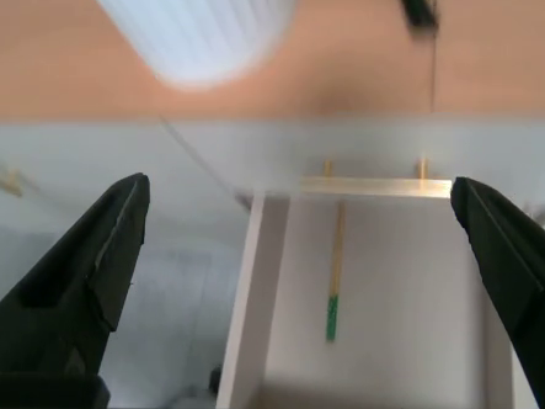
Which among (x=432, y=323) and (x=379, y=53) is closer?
(x=379, y=53)

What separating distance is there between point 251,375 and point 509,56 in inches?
19.70

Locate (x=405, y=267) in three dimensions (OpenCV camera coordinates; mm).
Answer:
(211, 101, 642)

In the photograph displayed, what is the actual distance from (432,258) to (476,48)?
1.306 ft

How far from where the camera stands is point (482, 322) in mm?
585

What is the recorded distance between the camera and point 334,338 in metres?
0.640

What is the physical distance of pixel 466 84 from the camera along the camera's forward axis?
0.943 feet

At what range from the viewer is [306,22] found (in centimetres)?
34.8

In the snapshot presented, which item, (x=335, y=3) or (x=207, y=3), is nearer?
(x=207, y=3)

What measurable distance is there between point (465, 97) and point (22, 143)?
0.445m

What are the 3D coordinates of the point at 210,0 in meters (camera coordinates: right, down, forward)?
(-0.039, -0.129, 0.252)

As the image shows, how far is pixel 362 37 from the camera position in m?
0.328

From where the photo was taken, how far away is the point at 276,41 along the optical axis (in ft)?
1.105

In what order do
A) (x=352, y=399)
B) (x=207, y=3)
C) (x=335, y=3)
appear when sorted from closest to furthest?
(x=207, y=3) → (x=335, y=3) → (x=352, y=399)

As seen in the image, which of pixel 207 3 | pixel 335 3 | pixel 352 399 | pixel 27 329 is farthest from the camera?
pixel 352 399

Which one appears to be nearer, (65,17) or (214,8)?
(214,8)

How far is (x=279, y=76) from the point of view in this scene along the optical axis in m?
0.334

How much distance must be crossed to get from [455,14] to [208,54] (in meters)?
0.200

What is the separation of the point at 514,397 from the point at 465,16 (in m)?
0.393

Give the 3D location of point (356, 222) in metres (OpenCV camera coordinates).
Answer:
(0.140, 0.030, 0.678)

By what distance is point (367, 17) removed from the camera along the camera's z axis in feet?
1.098

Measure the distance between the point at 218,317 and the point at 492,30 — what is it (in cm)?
94.0

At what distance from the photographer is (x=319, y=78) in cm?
32.4
